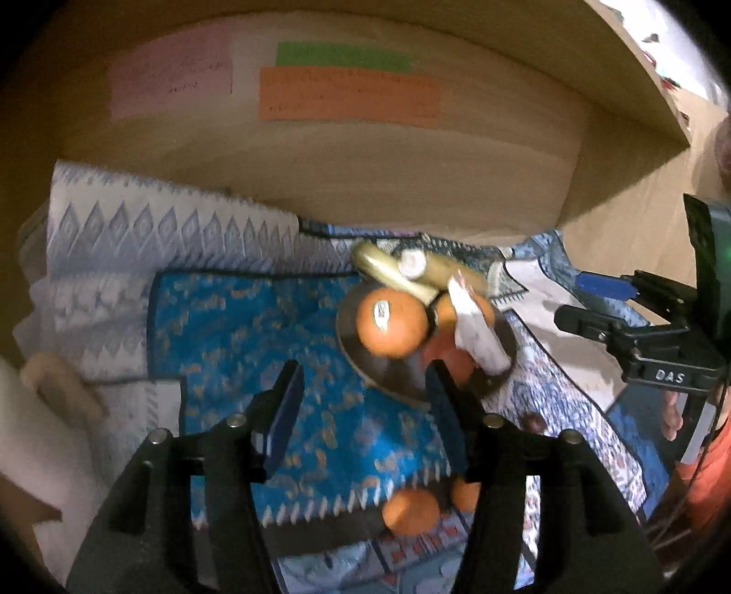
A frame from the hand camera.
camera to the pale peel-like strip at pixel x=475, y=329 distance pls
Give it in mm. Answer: 208 mm.
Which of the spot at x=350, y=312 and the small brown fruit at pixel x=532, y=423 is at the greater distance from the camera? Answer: The spot at x=350, y=312.
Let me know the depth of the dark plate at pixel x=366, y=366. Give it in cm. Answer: 24.1 cm.
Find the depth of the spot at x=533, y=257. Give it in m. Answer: 0.449 m.
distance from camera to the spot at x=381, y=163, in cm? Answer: 30.8 cm.
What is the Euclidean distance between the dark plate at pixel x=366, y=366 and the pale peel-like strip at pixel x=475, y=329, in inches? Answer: 3.9 in.
